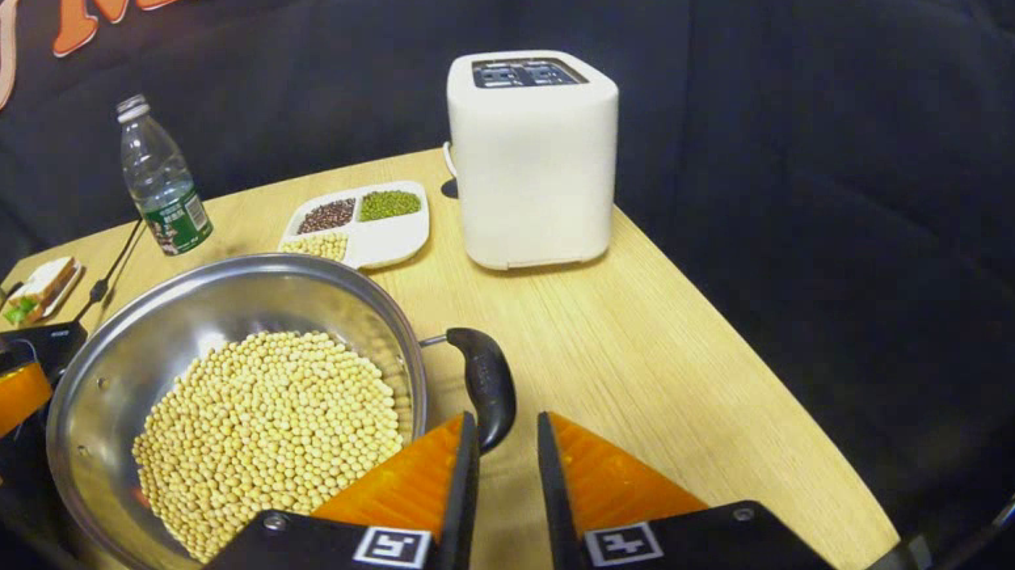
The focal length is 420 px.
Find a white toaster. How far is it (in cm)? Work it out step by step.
Position in the image: (531, 159)
Edge pixels: (449, 161), (616, 161)
Apparent size = 616 − 449 = 167 px
True size ≈ 10.8 cm
Distance from the camera = focal length × true size / apparent size = 420 × 10.8 / 167 = 27.2 cm
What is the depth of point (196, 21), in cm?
39.3
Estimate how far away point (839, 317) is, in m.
0.45
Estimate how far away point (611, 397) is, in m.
0.21
